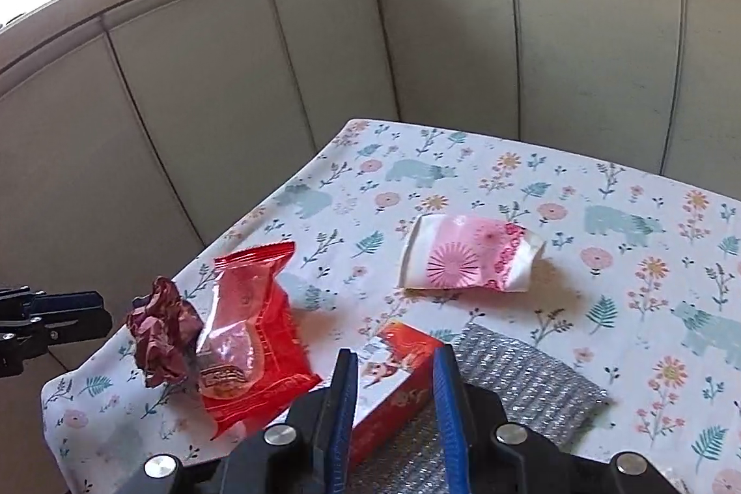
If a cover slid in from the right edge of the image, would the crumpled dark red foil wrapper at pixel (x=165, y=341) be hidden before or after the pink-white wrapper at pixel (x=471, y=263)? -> after
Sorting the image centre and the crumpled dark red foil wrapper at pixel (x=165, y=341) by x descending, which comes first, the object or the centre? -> the centre
